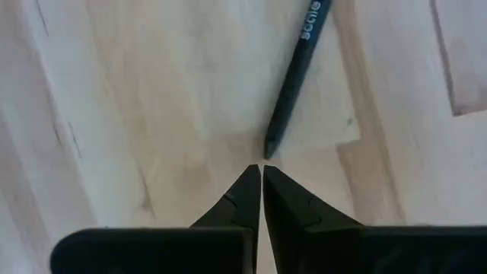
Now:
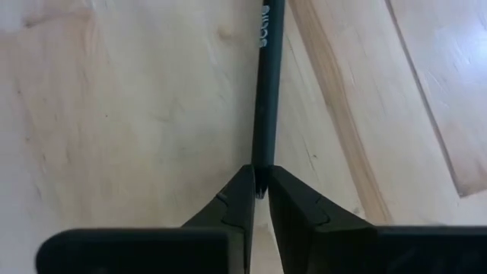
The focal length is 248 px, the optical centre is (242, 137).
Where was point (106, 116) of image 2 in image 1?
[152, 33]
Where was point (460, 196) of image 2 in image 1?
[453, 114]
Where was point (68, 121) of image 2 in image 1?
[126, 37]
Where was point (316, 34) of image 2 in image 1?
out of view
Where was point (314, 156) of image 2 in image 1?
[317, 71]
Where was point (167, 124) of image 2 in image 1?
[197, 40]
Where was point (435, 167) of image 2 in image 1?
[432, 85]
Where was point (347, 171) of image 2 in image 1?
[345, 85]
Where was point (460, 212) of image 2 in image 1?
[450, 129]
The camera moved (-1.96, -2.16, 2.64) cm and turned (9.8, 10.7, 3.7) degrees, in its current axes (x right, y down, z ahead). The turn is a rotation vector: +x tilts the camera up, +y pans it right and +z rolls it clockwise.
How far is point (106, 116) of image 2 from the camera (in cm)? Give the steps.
Match in image 1: (152, 33)
Lens distortion: small
With the camera's turn undone = (152, 33) rotated by (-9.8, -10.7, -3.7) degrees = (96, 81)
Shift in y = 81 − 116 = -35 px
Pixels from centre = 81 − 137 = -56 px
Depth = (focal length × move down − pixels from centre × move ahead) ÷ shift = (248 × (-2.16) − (-56) × 2.64) ÷ (-35) = (-535.68 − (-147.84)) ÷ (-35) = -387.84 ÷ (-35) = 11.1 cm
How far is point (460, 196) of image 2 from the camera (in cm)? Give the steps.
Match in image 1: (453, 114)
Lens distortion: small
With the camera's turn undone = (453, 114) rotated by (-9.8, -10.7, -3.7) degrees = (382, 146)
Shift in x = 382 − 460 = -78 px
Pixels from centre = 382 − 242 = 140 px
Depth = (focal length × move right − pixels from centre × move ahead) ÷ shift = (248 × (-1.96) − 140 × 2.64) ÷ (-78) = (-486.08 − 369.6) ÷ (-78) = -855.68 ÷ (-78) = 11.0 cm
